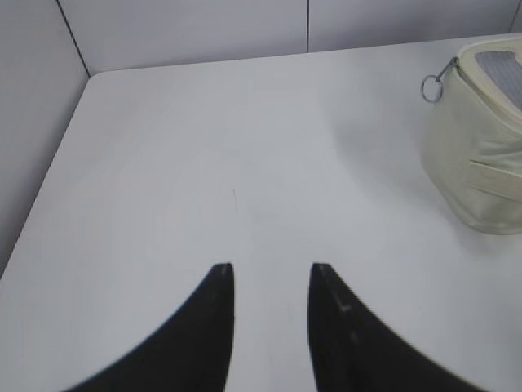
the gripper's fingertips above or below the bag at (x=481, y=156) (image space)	Below
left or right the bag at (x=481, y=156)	Right
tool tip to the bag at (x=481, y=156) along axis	10 inches
